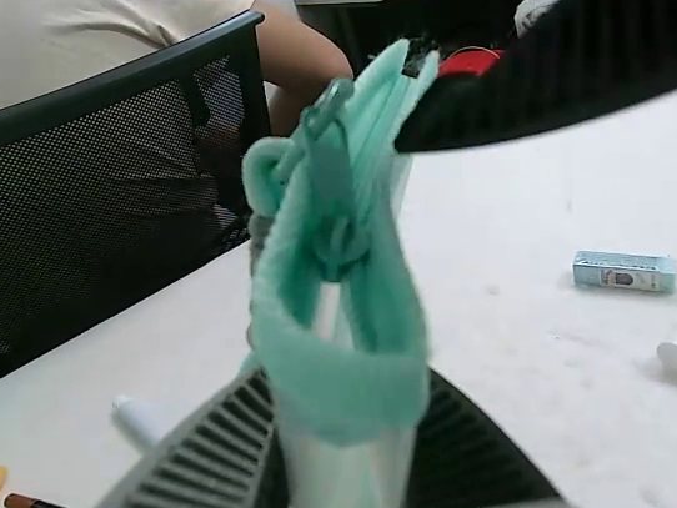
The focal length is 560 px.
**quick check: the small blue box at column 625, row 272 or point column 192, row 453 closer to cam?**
point column 192, row 453

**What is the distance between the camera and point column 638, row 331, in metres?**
Maybe 0.304 m.

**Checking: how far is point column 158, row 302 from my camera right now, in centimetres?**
Its depth is about 48.4 cm.

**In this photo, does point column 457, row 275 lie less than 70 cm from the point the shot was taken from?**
Yes

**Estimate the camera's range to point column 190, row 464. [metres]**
Close to 0.096 m.

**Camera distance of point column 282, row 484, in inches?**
Depth: 4.1 in.

